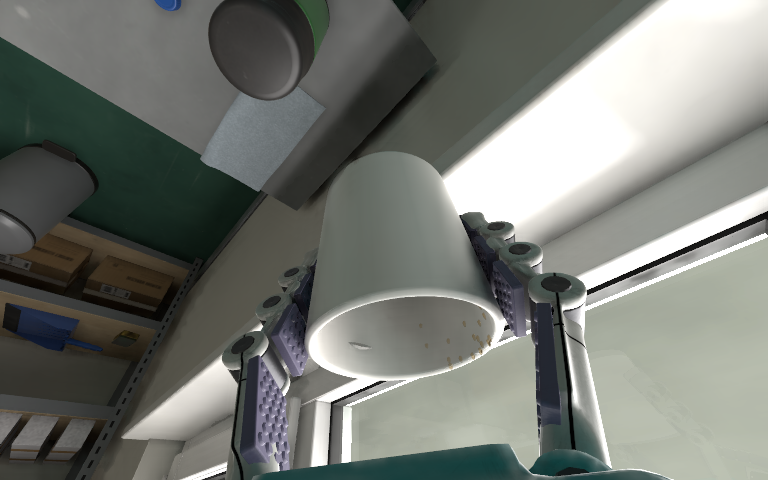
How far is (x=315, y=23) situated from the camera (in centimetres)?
27.6

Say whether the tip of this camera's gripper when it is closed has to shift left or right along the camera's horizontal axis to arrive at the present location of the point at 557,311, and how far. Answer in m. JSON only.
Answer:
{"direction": "right", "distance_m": 0.041}

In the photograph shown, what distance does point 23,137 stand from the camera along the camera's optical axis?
1.059 meters

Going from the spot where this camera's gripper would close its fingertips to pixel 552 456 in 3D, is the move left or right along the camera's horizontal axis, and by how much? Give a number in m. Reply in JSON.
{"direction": "right", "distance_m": 0.022}

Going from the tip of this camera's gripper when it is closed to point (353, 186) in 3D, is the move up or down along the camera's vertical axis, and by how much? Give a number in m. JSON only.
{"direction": "up", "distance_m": 0.037}

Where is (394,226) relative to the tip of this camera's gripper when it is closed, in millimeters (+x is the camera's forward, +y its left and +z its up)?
(-43, 2, 16)

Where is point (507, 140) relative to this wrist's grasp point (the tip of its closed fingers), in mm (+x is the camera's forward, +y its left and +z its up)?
(56, -86, 85)

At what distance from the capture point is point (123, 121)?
1044mm

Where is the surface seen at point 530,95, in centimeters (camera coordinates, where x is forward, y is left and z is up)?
(19.3, -10.2, 10.0)

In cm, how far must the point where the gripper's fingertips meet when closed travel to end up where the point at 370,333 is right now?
4.2

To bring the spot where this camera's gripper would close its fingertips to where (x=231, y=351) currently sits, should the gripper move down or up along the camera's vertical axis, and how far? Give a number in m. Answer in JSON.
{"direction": "down", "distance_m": 0.027}

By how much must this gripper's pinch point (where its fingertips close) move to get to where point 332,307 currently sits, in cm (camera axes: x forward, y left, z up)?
(-5.8, 2.3, -1.2)

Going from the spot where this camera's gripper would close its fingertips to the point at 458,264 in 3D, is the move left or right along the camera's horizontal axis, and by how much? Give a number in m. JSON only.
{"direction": "right", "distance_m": 0.021}

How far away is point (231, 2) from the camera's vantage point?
0.191 m

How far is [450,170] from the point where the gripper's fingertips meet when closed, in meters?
0.110

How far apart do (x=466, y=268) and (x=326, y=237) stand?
0.062m

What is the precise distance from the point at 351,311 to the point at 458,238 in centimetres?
7.5

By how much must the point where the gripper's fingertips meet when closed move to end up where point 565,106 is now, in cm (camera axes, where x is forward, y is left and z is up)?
(4.2, -11.9, 10.3)

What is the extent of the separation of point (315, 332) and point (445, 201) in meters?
0.082

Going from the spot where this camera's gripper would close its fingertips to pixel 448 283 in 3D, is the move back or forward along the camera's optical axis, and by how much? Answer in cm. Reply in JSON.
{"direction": "back", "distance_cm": 6.0}
